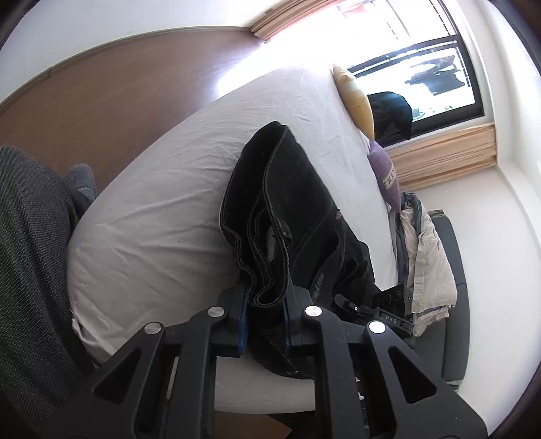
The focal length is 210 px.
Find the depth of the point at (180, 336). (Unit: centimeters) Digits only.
6.8
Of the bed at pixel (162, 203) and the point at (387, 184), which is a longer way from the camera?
point at (387, 184)
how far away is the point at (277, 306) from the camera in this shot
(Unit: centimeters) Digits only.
9.2
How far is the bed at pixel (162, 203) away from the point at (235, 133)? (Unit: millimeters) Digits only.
120
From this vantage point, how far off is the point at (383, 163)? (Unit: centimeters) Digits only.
107.2
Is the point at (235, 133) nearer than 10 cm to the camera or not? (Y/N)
N
